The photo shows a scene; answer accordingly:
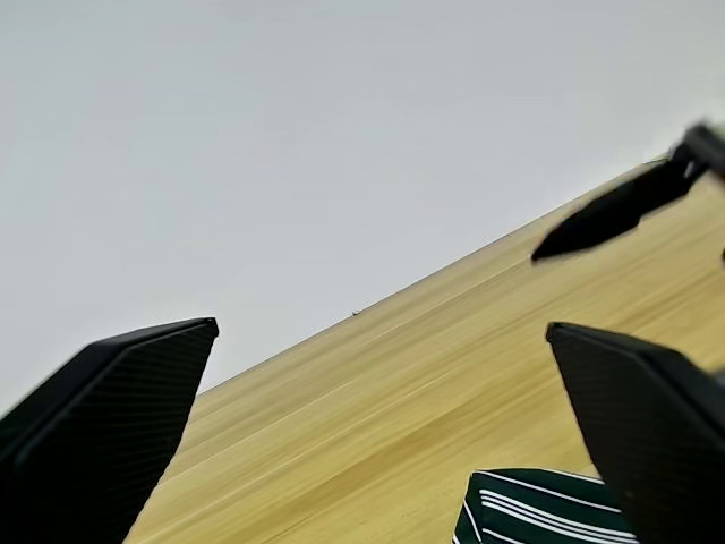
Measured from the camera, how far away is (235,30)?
59.8 cm

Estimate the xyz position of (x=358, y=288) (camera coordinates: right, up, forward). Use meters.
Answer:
(-0.019, 0.013, 0.760)

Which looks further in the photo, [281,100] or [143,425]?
[281,100]

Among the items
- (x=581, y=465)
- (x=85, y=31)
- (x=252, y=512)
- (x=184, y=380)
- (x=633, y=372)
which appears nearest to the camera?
(x=633, y=372)

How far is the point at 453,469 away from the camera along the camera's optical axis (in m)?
0.277

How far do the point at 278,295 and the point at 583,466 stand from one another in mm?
608

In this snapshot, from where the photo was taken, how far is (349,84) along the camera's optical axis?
64.8 centimetres

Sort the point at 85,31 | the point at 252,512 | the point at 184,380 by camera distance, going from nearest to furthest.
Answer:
the point at 184,380 < the point at 252,512 < the point at 85,31

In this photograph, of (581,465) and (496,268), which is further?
(496,268)

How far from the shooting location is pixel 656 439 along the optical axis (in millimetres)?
54

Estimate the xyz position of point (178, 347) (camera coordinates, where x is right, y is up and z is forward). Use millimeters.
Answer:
(-43, -12, 78)

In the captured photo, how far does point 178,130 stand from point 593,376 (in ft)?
2.433

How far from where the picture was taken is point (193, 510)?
1.236 feet

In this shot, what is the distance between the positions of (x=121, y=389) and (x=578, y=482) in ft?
0.869

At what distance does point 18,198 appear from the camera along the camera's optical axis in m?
0.597

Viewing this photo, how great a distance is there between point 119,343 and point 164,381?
0.046 feet

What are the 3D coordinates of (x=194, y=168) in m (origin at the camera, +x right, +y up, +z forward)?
(-0.321, 0.234, 0.639)

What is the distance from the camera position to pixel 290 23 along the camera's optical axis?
608 mm

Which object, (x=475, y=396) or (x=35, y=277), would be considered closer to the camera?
(x=475, y=396)

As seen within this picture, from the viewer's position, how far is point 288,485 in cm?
34.7

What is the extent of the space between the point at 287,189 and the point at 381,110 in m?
0.240

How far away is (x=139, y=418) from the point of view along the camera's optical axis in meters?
0.065

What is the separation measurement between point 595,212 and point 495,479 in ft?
0.631
